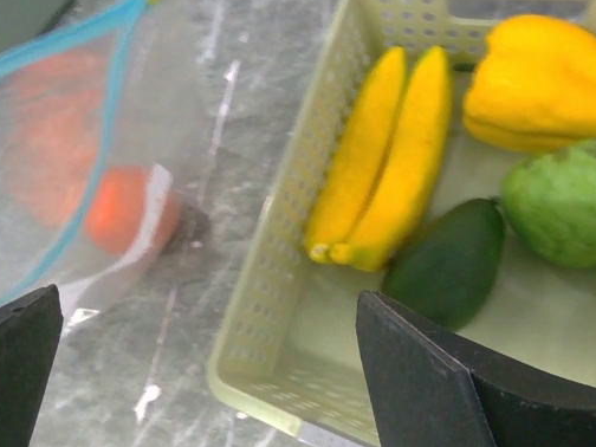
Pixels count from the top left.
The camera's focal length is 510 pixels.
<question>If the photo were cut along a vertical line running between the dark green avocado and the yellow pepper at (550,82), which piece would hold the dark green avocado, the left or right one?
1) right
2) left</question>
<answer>2) left</answer>
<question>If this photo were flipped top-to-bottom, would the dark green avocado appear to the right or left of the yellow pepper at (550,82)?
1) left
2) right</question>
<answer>1) left</answer>
